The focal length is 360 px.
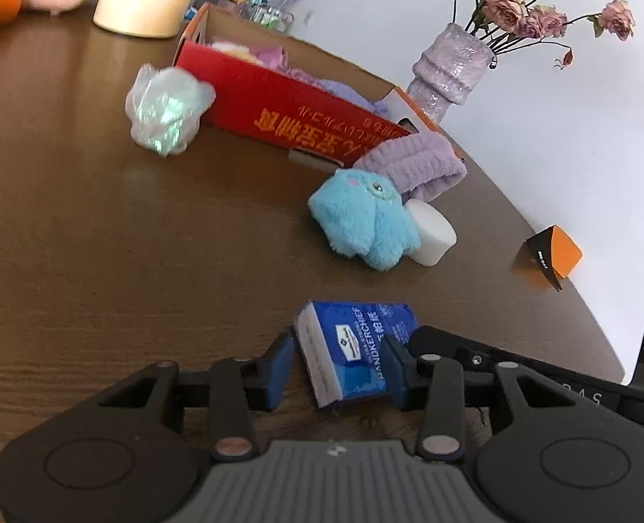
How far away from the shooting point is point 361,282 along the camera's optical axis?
246 mm

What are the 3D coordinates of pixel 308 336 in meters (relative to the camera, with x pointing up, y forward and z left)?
(-0.037, 0.172, 0.007)

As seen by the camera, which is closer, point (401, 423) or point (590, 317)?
point (401, 423)

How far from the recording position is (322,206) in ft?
0.796

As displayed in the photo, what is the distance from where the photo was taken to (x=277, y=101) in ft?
0.903

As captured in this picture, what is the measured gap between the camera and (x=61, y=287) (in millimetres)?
132

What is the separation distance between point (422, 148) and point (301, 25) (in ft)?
5.894

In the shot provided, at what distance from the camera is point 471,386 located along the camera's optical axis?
91mm

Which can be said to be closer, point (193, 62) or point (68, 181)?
point (68, 181)

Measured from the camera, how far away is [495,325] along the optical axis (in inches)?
11.93

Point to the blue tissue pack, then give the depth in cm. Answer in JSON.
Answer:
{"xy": [358, 353], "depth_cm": 16.4}

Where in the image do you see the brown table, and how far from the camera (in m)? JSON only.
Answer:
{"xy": [80, 247], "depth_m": 0.150}

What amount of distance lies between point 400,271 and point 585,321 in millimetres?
457

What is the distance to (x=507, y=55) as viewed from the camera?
2.268 feet

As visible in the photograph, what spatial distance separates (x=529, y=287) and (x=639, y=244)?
32.9 cm

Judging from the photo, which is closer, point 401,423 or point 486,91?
point 401,423

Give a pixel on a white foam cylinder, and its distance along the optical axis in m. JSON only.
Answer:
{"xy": [431, 232], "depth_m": 0.288}

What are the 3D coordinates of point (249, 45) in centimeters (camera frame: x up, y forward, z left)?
(29.2, 41.0, 10.1)

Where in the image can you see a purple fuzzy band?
[417,166]

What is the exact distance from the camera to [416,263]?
303mm

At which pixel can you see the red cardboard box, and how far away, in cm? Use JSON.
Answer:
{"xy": [284, 114], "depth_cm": 28.7}

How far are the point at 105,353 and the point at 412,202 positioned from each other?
268mm
